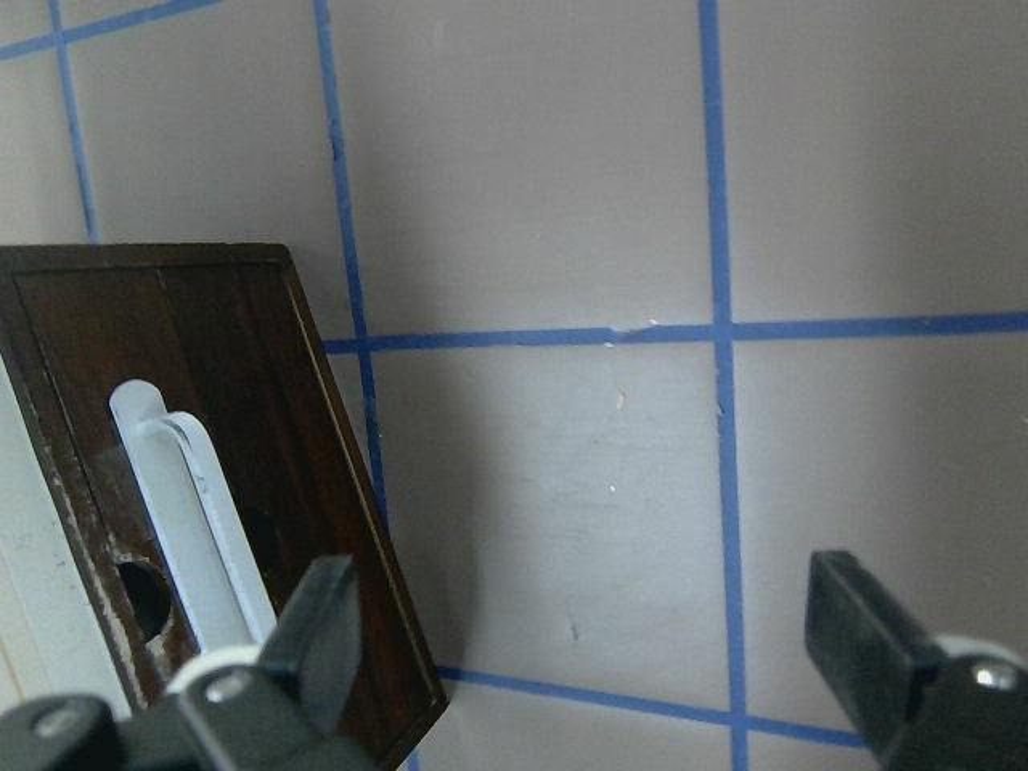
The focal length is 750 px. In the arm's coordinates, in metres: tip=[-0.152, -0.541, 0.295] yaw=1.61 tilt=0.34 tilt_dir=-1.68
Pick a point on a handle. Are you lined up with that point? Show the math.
Handle: at (169, 448)
Going straight down, the gripper lands at: (722, 377)
Offset right in the picture: about -0.249 m
Offset up in the picture: about -0.023 m
Picture right, in the arm's axes = (cos(yaw), sin(yaw)) = (cos(1.61), sin(1.61)) = (-0.039, 0.999)
Picture up, in the arm's axes = (-sin(yaw), cos(yaw)) = (-0.999, -0.039)
Move = offset right * picture right + offset up * picture up = -0.249 * (-0.039, 0.999) + (-0.023) * (-0.999, -0.039) = (0.033, -0.248) m
Target = tip + move = (-0.152, -0.541) + (0.033, -0.248) = (-0.119, -0.789) m
Length of the move = sqrt(0.033^2 + (-0.248)^2) = 0.250 m
Lined up (within 0.02 m)? 0.250 >= 0.02, so no
